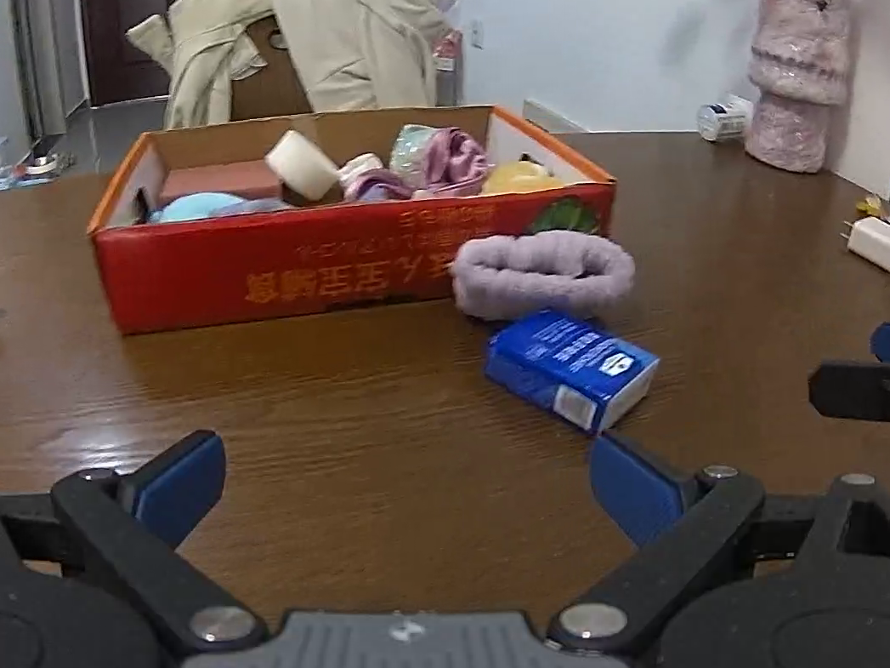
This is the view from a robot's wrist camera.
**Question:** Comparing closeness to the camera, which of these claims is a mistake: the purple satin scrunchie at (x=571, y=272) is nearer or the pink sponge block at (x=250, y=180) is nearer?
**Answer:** the pink sponge block is nearer

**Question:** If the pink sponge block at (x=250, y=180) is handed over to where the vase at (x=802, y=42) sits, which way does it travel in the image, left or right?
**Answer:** right

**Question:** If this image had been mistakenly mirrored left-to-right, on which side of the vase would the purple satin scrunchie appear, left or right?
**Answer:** right

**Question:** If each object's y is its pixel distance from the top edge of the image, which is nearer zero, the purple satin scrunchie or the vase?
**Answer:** the vase

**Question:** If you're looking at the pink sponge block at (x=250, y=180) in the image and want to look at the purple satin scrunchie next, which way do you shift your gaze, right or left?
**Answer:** right

